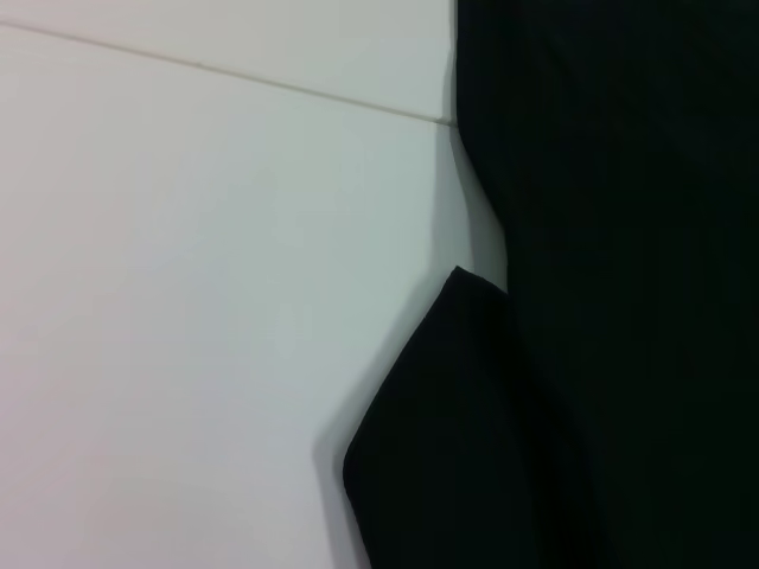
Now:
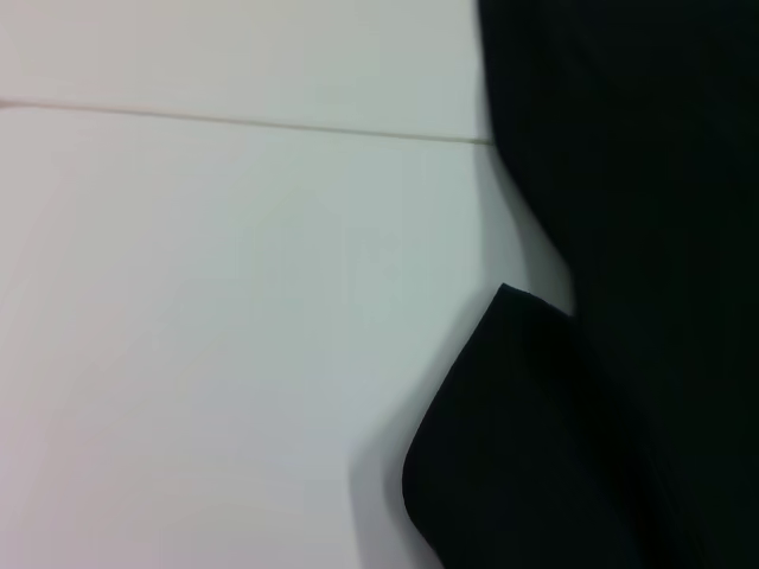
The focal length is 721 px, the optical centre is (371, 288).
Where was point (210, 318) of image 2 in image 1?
[143, 256]
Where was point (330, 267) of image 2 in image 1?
[276, 223]
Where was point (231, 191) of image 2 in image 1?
[182, 133]
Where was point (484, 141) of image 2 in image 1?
[447, 122]
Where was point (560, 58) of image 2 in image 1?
[531, 55]
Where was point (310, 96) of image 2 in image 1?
[277, 51]
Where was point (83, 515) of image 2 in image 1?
out of view
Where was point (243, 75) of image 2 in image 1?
[210, 19]
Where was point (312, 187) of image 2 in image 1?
[268, 142]
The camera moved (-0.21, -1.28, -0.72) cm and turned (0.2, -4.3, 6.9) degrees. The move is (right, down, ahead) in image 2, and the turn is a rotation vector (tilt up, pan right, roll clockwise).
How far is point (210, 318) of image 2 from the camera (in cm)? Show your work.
In image 1: (143, 256)
Lens distortion: small
Without the rotation = (143, 256) rotated by (-0.2, 4.3, -6.9) degrees = (199, 283)
Disparity in y = 283 - 318 = -35 px
Pixels from centre = 283 - 288 = -5 px
Depth = (focal length * move down - pixels from centre * move ahead) / disparity = (721 * (-1.28) - (-5) * (-0.72)) / (-35) = (-922.88 - 3.6) / (-35) = -926.48 / (-35) = 26.5 cm
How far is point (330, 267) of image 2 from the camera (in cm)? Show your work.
In image 1: (276, 223)
Lens distortion: small
Without the rotation = (276, 223) rotated by (-0.2, 4.3, -6.9) degrees = (324, 235)
Disparity in y = 235 - 267 = -32 px
Pixels from centre = 235 - 288 = -53 px
Depth = (focal length * move down - pixels from centre * move ahead) / disparity = (721 * (-1.28) - (-53) * (-0.72)) / (-32) = (-922.88 - 38.16) / (-32) = -961.04 / (-32) = 30.0 cm
